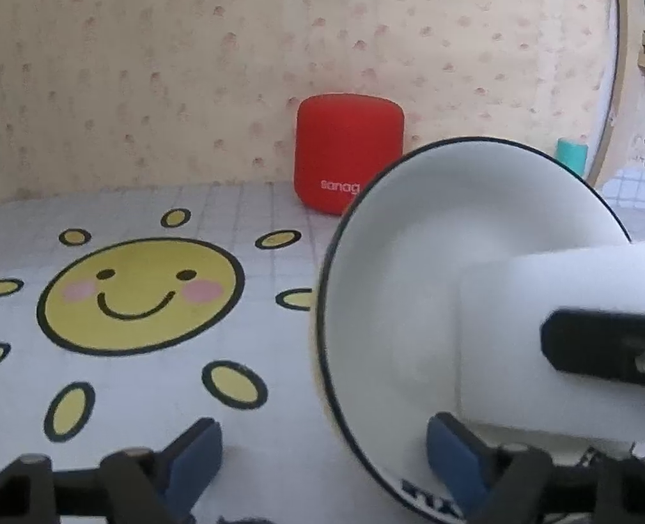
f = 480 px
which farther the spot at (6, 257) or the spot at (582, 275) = The spot at (6, 257)
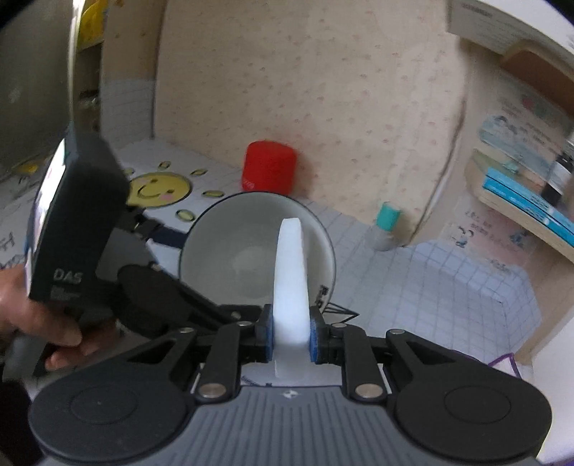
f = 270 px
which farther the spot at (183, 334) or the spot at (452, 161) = The spot at (452, 161)
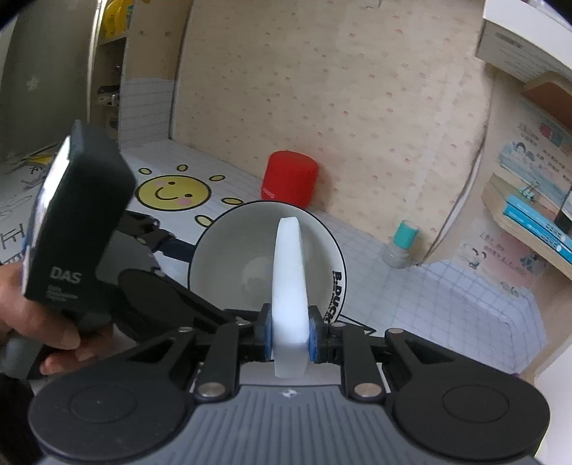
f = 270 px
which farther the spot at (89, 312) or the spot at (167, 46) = The spot at (167, 46)
